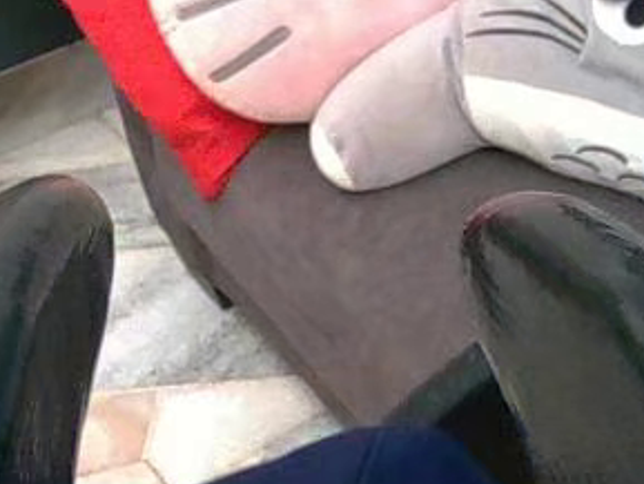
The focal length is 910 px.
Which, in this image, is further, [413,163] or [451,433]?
[413,163]

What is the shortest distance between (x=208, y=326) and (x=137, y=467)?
24.2 cm

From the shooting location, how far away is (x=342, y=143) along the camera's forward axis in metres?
0.730

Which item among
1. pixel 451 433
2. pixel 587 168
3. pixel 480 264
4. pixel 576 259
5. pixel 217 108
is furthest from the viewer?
pixel 217 108

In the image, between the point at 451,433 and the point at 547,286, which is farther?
the point at 451,433

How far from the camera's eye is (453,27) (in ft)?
2.299

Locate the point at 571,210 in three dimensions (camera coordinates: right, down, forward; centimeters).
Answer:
(2.5, -0.3, 9.4)

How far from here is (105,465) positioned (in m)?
1.096

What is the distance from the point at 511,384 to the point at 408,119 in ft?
2.053

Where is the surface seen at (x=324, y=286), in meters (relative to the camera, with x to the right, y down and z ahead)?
(0.001, 0.038, 0.765)

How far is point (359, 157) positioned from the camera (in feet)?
2.387

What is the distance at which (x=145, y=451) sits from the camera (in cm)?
110.5

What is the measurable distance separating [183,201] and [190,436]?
0.312m

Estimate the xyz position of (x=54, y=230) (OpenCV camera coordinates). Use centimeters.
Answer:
(-2.5, -0.1, 8.2)

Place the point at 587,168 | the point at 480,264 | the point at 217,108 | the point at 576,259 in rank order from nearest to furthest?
the point at 576,259 < the point at 480,264 < the point at 587,168 < the point at 217,108

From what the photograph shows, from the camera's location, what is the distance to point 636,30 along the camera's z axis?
1.928 feet

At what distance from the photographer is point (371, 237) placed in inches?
28.92

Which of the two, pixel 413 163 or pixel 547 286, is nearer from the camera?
pixel 547 286

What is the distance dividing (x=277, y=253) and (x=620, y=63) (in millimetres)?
336

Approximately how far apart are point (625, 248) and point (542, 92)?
1.917 feet

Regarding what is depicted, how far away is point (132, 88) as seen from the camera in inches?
33.29

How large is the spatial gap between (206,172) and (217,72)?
0.139 metres

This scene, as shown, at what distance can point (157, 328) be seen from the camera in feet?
4.155
